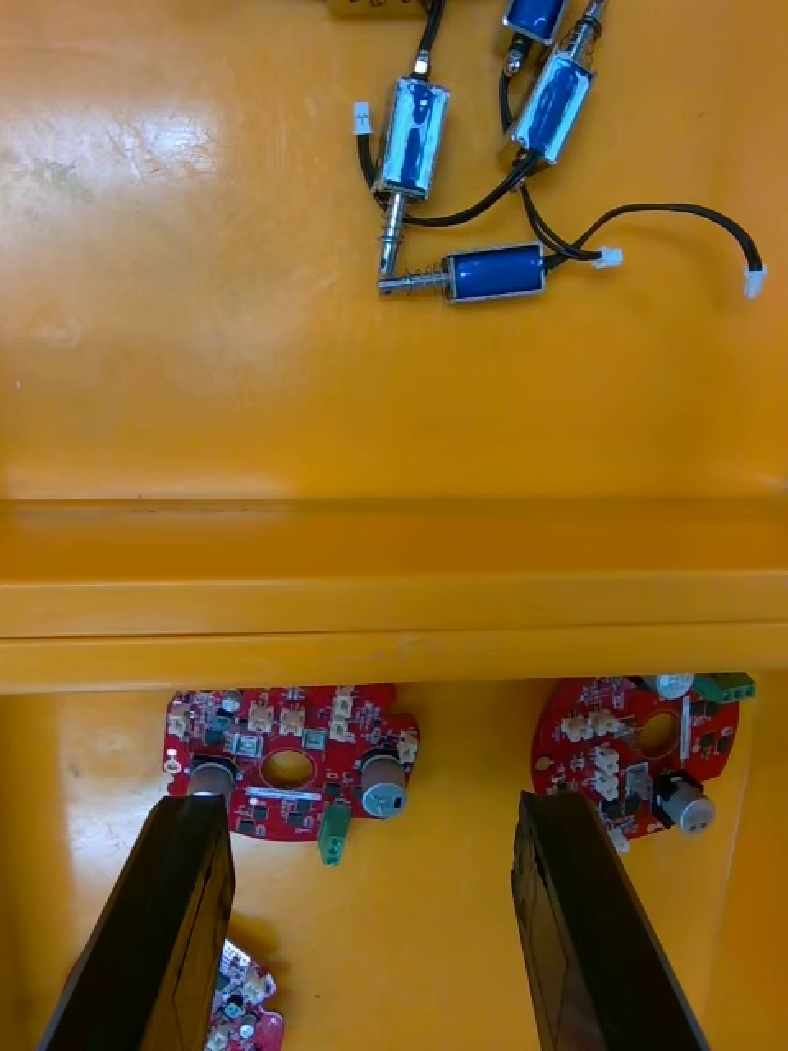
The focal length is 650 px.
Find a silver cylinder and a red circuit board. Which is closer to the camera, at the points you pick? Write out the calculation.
Silver cylinder: at (381, 782), depth: about 22.5 cm
Red circuit board: at (705, 739), depth: about 25.5 cm
Depths: 22.5 < 25.5
Closer to the camera: silver cylinder
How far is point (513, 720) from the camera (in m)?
0.248
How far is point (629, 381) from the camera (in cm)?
22.2
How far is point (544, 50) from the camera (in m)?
0.190
